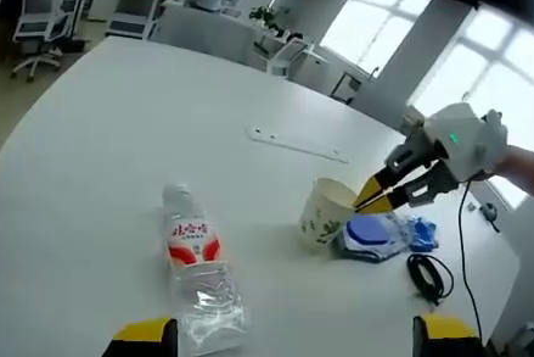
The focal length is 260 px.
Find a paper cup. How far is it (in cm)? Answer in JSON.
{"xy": [327, 211], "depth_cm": 31.2}
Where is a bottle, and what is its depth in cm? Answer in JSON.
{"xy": [211, 311], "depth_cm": 19.0}
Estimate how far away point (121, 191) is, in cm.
25.5
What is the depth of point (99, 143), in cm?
28.2
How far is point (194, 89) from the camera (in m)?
0.541
